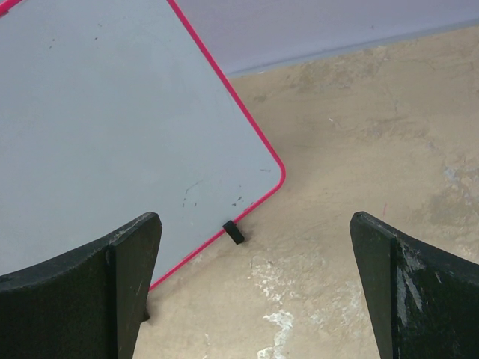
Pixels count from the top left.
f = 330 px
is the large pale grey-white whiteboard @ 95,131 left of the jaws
yes
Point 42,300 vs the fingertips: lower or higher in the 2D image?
lower
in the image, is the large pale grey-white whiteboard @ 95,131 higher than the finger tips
yes
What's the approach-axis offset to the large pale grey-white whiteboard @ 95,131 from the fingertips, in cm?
~17.3 centimetres
